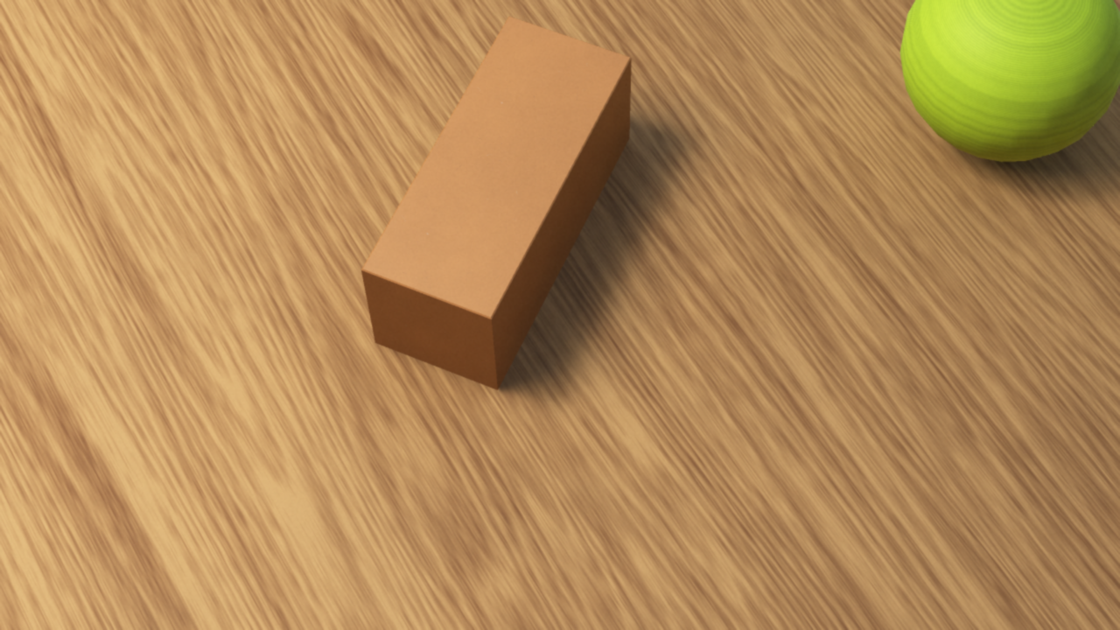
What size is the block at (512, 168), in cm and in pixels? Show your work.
Physical size ≈ 11.7 cm
Opposite edges: (414, 358), (580, 40)
Size in pixels = sqrt((580 - 414)^2 + (358 - 40)^2) = 359 px
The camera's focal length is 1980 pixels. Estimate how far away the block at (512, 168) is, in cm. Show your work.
Depth = focal length * physical size / size in pixels = 1980 * 11.7 / 359 = 64.5 cm
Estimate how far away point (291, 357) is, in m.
0.640
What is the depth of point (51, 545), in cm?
60.7
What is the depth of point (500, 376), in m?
0.630
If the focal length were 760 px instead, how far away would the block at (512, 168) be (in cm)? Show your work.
Depth = focal length * physical size / size in pixels = 760 * 11.7 / 359 = 24.8 cm
